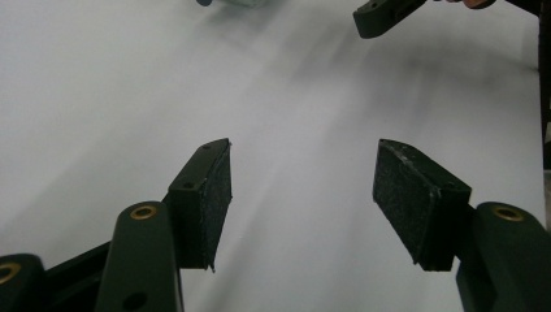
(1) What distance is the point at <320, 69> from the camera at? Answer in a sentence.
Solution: Seen from the camera, the point at <320, 69> lies at a depth of 9.5 inches.
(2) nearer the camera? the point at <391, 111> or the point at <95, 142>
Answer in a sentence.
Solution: Comparing the point at <391, 111> with the point at <95, 142>, the nearer to the camera is the point at <95, 142>.
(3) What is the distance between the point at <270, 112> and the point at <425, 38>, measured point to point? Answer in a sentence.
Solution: The estimated distance from the point at <425, 38> to the point at <270, 112> is 7.8 inches.
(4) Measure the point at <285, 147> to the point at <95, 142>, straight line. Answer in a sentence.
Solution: A straight line from the point at <285, 147> to the point at <95, 142> would be 4.8 inches long.
